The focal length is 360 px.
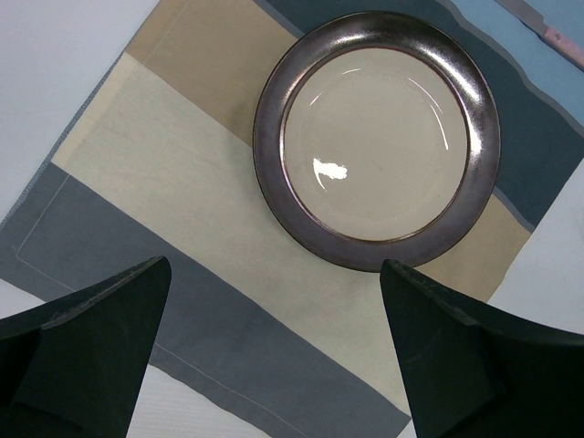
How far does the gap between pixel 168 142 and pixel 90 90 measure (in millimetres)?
76

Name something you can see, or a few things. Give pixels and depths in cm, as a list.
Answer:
- plate (377, 137): 32.1 cm
- placemat (164, 174): 30.5 cm

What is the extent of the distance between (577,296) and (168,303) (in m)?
0.414

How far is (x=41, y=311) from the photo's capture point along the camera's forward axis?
0.089 m

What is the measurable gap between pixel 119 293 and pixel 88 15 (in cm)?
29.3

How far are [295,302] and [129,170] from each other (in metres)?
0.185

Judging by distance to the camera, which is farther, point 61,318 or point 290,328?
point 290,328

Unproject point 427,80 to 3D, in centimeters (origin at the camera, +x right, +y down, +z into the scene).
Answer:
(12.6, -13.1, 32.0)

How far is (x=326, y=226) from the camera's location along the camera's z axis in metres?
0.313

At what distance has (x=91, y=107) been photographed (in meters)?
0.293

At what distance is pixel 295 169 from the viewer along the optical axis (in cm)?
31.1

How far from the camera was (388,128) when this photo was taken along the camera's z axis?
32.1cm

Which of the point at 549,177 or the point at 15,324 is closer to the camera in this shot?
the point at 15,324

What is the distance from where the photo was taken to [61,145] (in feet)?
0.958

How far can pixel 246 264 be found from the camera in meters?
0.319

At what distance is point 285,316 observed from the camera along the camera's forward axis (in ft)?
1.068

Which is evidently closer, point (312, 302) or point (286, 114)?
point (286, 114)

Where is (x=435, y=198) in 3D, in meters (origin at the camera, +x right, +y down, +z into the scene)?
(0.137, -0.025, 0.329)
